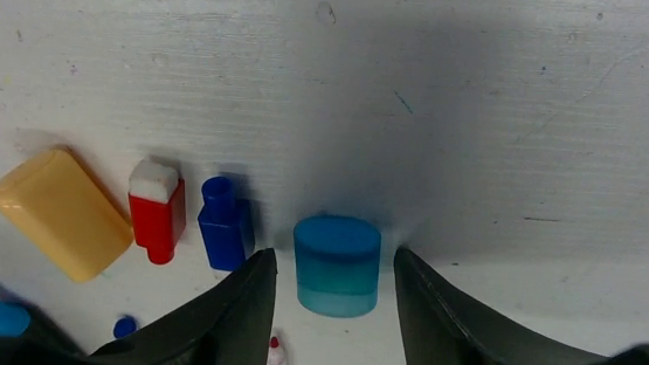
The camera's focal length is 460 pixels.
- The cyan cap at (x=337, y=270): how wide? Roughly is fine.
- about 25 mm
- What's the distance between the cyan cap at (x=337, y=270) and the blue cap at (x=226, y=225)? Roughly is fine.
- about 35 mm
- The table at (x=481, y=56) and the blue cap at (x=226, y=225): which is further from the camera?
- the blue cap
